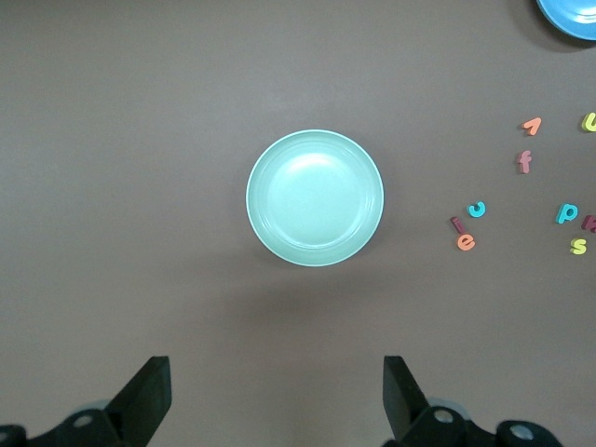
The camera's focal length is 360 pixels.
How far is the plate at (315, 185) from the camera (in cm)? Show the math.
True span ≈ 19.6 cm
Edges: (246, 197), (383, 197)
Apparent span = 383 - 246 = 137 px
Depth = focal length · true span / apparent span = 360 · 19.6 / 137 = 51.5 cm
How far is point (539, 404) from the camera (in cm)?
60.3
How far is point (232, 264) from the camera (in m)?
0.555
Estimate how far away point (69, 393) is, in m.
0.586
